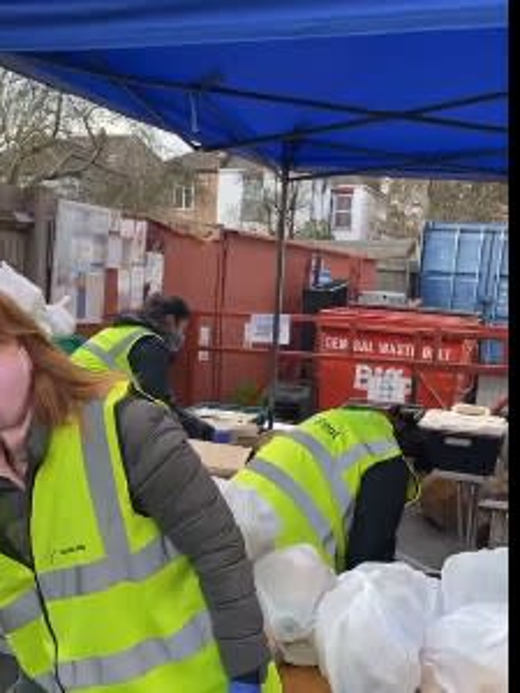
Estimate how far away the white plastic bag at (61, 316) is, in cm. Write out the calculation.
Edge pixels: (60, 297), (69, 335)
Real size ≈ 22.4 cm
Size in the image = √((69 - 60)² + (335 - 297)²) = 39 px
Focal length ≈ 890 px
Distance from the camera = focal length × real size / size in the image = 890 × 22.4 / 39 = 511.2 cm
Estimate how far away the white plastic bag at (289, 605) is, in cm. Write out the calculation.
Edge pixels: (287, 546), (315, 665)
Real size ≈ 31.2 cm
Size in the image = √((315 - 287)² + (665 - 546)²) = 122 px
Distance from the camera = focal length × real size / size in the image = 890 × 31.2 / 122 = 227.6 cm
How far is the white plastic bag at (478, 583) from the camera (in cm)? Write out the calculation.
Edge pixels: (440, 579), (508, 579)
Real size ≈ 17.8 cm
Size in the image = 508 - 440 = 68 px
Distance from the camera = focal length × real size / size in the image = 890 × 17.8 / 68 = 233.0 cm
